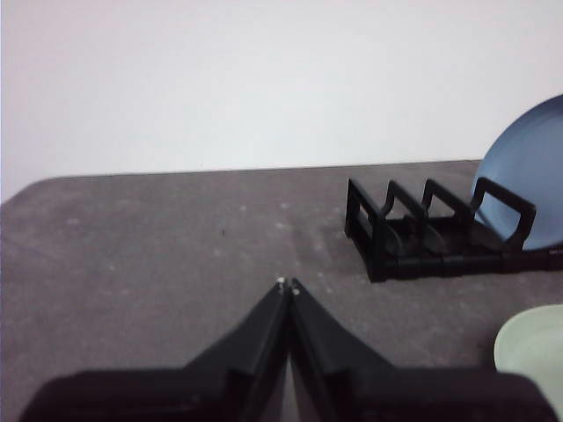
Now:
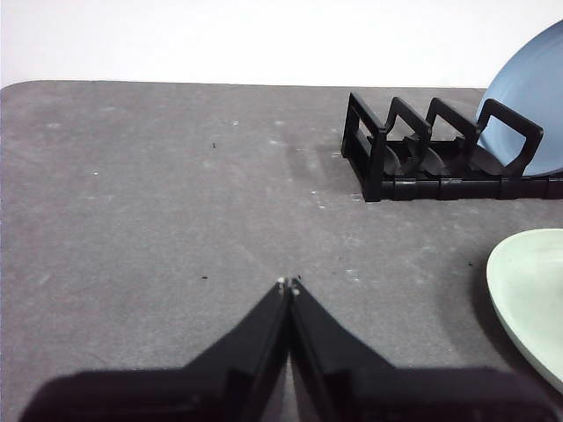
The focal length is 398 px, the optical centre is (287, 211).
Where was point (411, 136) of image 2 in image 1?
[410, 215]
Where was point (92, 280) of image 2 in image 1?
hidden
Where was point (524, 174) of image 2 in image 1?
[524, 248]
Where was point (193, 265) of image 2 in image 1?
hidden
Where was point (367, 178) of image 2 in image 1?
[371, 258]
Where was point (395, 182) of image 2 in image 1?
[398, 261]
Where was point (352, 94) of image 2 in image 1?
[350, 180]
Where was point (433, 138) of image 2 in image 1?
[432, 215]
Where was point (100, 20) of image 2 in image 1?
[118, 121]
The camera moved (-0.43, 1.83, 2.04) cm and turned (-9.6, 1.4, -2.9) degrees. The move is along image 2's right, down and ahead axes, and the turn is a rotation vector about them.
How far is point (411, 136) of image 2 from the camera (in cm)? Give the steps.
Match in image 1: (410, 215)
Lens distortion: small
Corrected for the turn = (410, 215) rotated by (9.6, -1.4, 2.9) degrees = (402, 154)
Shift in y = 154 - 136 = 18 px
Pixels from centre = 154 - 211 = -57 px
Depth = (focal length × move down - pixels from centre × move ahead) / shift = (398 × 1.83 - (-57) × 2.04) / 18 = (728.34 - (-116.28)) / 18 = 844.62 / 18 = 46.9 cm
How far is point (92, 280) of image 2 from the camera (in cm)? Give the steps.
Match in image 1: hidden, so can't triangulate
Depth by eye ≈ 29.5 cm
